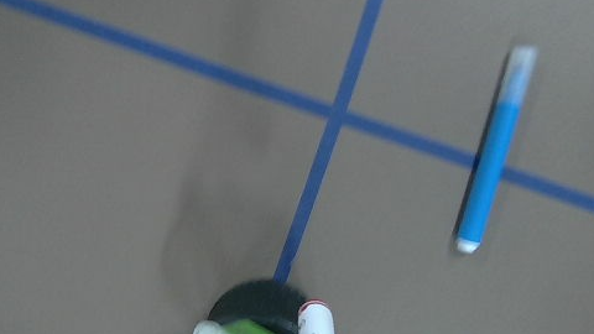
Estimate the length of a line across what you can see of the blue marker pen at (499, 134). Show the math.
Real span ≈ 14.0 cm
Edge pixels: (464, 253), (526, 45)
Span in the image = √((526 - 464)² + (253 - 45)²) = 217 px
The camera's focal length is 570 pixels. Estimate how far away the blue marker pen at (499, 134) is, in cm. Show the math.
Distance from the camera = focal length × real span / span in the image = 570 × 14.0 / 217 = 36.8 cm
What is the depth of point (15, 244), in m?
0.404
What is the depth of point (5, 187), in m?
0.398
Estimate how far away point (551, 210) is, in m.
0.393
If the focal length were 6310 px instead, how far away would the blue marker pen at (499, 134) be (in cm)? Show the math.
Distance from the camera = focal length × real span / span in the image = 6310 × 14.0 / 217 = 407.1 cm
